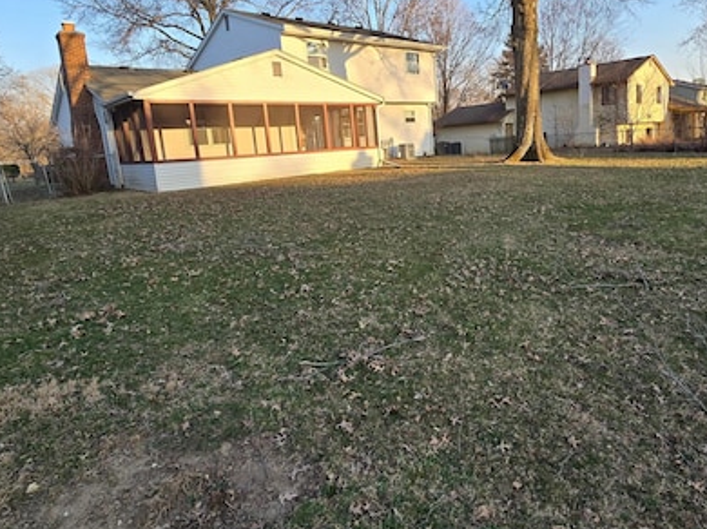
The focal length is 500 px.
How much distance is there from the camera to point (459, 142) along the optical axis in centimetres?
3122

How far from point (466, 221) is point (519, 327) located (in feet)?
11.9

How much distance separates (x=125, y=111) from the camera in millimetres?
17371

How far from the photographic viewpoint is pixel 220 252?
698cm

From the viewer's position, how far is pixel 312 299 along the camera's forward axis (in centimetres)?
509

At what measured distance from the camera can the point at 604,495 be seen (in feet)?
7.89

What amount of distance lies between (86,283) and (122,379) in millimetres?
2651

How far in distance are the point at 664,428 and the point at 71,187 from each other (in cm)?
1743

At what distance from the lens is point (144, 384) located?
12.7ft

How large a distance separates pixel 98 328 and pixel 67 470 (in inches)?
79.5

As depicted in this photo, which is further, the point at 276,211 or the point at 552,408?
the point at 276,211

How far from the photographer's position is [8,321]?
208 inches

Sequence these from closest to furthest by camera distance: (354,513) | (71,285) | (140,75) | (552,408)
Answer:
(354,513) → (552,408) → (71,285) → (140,75)

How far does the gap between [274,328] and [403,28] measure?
36.7m

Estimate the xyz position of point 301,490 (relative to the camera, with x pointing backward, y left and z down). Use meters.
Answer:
(-2.72, 0.24, 1.16)

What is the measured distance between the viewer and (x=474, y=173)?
14180 mm

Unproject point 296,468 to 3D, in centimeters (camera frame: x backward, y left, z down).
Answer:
(-289, 28, 111)

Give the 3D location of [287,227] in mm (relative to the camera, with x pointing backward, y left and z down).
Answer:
(-8218, 992, -627)

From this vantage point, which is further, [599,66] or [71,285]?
[599,66]

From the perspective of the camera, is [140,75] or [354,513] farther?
[140,75]

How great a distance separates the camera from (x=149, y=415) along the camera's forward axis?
3507 mm

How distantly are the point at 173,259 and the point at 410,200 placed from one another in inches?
191

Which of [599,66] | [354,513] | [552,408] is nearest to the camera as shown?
[354,513]
